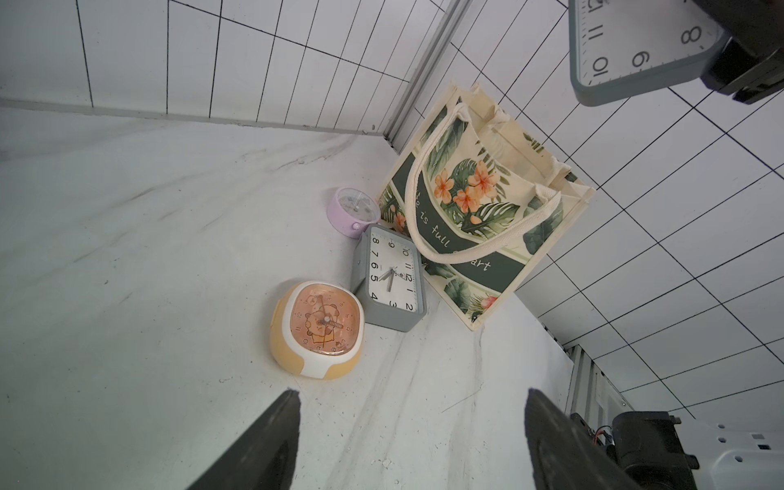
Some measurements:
Question: Is the canvas bag seen at (483, 198) to your left, gripper-wise?
Answer: Nope

Question: Should the end effector go left or right so it's aligned with the alarm clock seen at (317, 329)?
Answer: Should be left.

